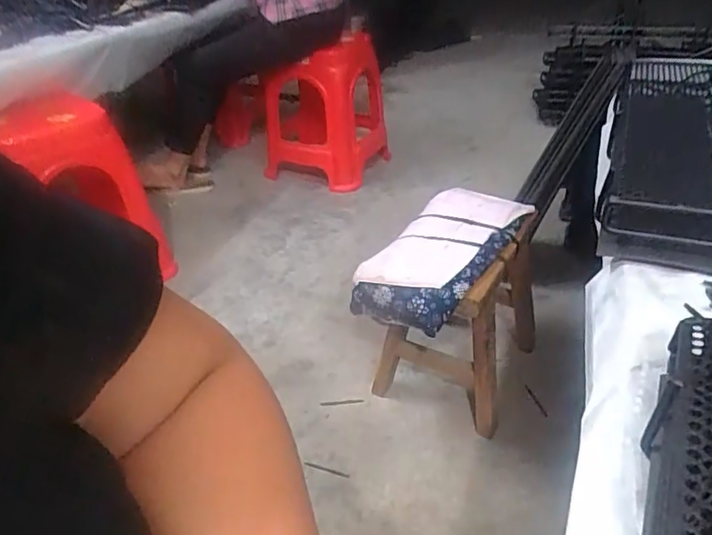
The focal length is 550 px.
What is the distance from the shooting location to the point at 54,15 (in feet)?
4.28

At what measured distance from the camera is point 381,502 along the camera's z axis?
95.5 centimetres

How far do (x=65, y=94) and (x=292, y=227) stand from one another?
656mm

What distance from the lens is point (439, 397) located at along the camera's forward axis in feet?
3.69

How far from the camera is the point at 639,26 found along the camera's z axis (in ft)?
6.11

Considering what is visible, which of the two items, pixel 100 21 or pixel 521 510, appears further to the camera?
pixel 100 21

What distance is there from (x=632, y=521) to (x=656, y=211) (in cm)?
33.7

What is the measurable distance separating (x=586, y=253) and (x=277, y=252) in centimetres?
89.7

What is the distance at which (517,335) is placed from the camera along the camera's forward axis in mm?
1272

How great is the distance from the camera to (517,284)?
1.16 metres

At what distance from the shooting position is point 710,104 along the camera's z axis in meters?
0.95

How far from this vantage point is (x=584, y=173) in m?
1.35

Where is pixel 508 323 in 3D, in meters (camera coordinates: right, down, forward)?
(0.355, 0.130, 1.281)

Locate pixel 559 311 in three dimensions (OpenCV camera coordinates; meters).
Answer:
(0.486, 0.105, 1.315)

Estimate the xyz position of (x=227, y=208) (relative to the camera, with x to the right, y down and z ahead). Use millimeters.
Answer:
(-384, -178, 1652)

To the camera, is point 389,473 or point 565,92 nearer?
point 389,473

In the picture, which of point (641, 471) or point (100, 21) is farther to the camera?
point (100, 21)

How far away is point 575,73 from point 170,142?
146.2cm

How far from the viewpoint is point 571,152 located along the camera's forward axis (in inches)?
47.81

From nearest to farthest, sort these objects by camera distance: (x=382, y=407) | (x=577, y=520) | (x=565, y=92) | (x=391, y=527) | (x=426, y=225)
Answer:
(x=577, y=520), (x=391, y=527), (x=426, y=225), (x=382, y=407), (x=565, y=92)

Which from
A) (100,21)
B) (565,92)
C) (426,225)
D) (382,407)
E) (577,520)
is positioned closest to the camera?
(577,520)

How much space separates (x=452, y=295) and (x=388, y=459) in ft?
1.20

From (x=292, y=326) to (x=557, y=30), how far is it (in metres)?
1.44
